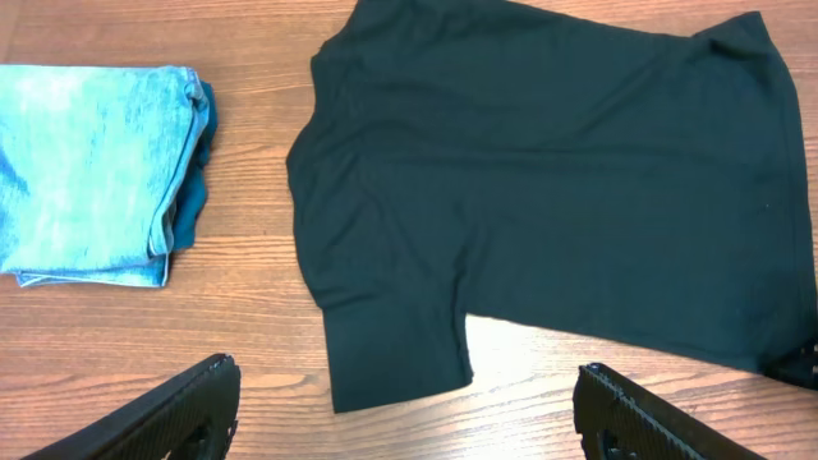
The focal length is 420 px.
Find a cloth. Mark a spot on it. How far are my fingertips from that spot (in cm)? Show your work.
Where the fingertips would meet: pixel (406, 377), depth ≈ 9.5 cm
Cloth: pixel (104, 125), depth ≈ 45.1 cm
Forward = object depth − fingertip depth = 45.1 − 9.5 = 35.6 cm
Right of the fingertips ≈ -33.6 cm
Down from the fingertips ≈ -14.9 cm
Total distance = √(forward² + right² + down²) = √(35.6² + (-33.6)² + (-14.9)²) = 51.2 cm
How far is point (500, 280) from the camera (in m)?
0.48
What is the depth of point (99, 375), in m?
0.47
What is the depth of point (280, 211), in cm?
51.6
